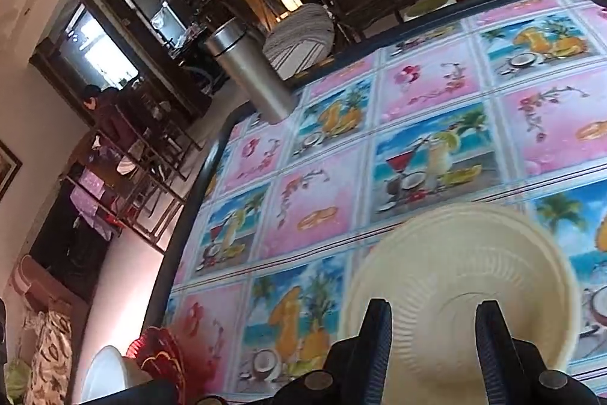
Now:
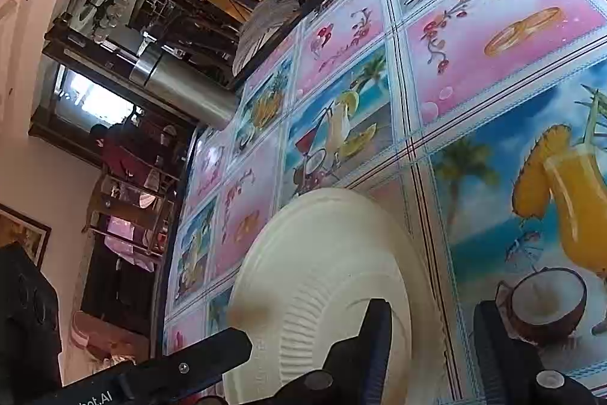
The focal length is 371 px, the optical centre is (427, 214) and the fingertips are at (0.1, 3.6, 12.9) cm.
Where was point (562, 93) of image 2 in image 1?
out of view
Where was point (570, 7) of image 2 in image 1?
out of view
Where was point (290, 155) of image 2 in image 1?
[380, 168]
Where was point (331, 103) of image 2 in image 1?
[429, 136]
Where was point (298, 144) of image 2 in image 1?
[390, 161]
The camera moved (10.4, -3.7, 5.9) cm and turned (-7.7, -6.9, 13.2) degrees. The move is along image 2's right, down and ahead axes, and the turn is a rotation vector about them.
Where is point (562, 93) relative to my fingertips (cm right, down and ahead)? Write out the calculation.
In image 1: out of view, so can't triangulate
Depth by eye: about 16.8 cm
Right of the camera: about 6.7 cm
Down from the camera: about -6.0 cm
Offset = (right, down, depth) - fingertips = (6.7, -6.0, 16.8) - (0.1, 3.6, 12.9) = (6.6, -9.6, 3.9) cm
Between the fingers? no
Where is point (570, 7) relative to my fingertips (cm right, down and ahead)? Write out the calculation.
In image 1: out of view, so can't triangulate
Depth by eye: about 18.4 cm
Right of the camera: about 8.5 cm
Down from the camera: about -12.3 cm
Offset = (right, down, depth) - fingertips = (8.5, -12.3, 18.4) - (0.1, 3.6, 12.9) = (8.4, -15.9, 5.5) cm
Between the fingers? no
